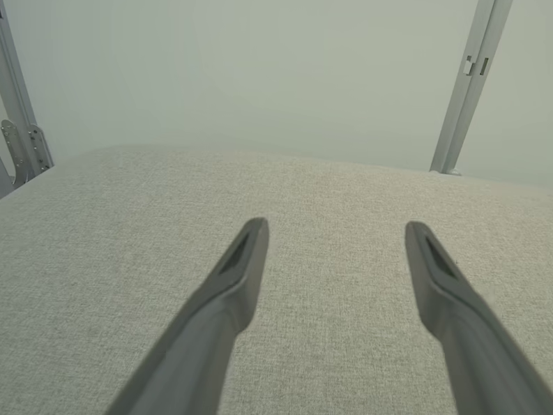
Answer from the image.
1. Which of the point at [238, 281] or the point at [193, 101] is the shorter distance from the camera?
point at [238, 281]
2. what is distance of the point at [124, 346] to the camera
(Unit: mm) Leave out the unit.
228
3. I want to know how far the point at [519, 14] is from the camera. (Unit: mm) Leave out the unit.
592
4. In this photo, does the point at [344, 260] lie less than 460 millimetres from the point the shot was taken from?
yes
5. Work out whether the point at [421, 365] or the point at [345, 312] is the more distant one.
point at [345, 312]
